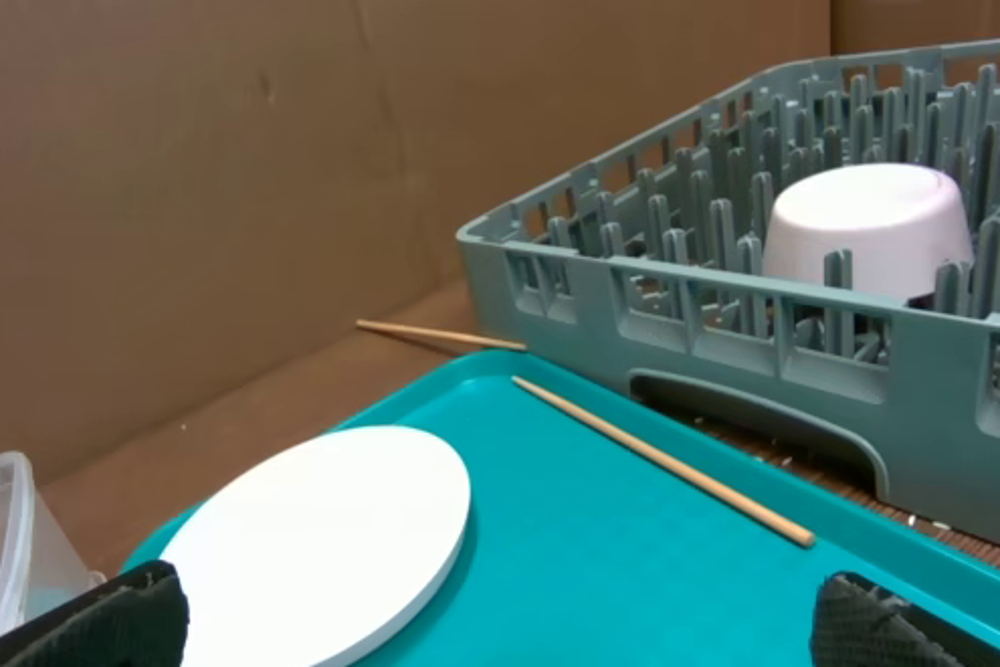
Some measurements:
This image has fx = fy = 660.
Relative to where the hand is now, is the white plate located at 310,556 left or right?
left
Say the depth of the white plate located at 310,556. [millimetres] A rough figure will do.
365 millimeters
